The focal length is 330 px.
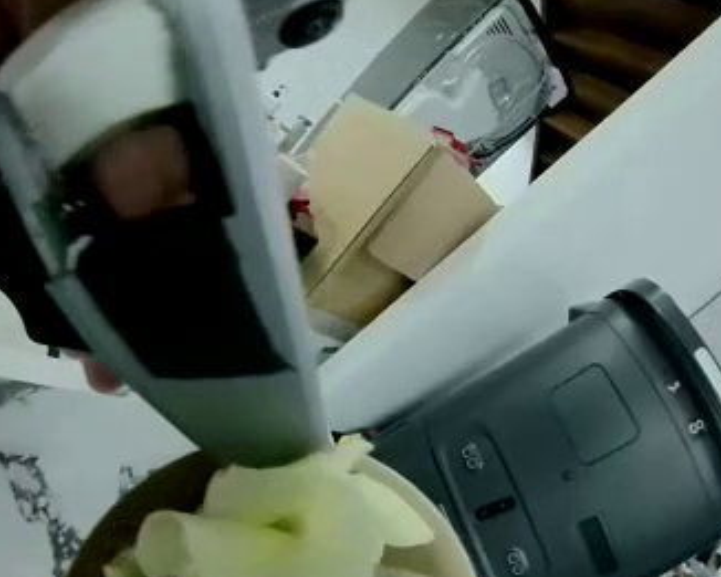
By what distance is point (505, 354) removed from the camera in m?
0.99

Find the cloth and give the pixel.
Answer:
[275,547]

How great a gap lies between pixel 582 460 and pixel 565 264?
1.486 ft

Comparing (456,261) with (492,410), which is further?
(456,261)

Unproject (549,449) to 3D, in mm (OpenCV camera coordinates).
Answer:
(374, 280, 563)

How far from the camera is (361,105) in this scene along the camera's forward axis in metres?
0.95

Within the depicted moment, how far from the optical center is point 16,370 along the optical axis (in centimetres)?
17.9

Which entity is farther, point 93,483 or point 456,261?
point 456,261

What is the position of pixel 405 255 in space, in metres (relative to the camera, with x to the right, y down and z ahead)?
(0.102, -0.075, 0.785)

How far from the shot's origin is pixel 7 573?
12.5 centimetres

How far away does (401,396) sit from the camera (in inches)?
38.77

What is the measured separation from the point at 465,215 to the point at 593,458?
1.800 feet

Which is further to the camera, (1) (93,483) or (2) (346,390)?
(2) (346,390)

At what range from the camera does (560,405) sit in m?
0.59

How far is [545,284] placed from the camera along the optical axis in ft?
2.69

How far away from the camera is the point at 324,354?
128.7 cm

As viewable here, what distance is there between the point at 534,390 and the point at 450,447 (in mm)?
214

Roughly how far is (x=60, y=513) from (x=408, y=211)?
0.77m
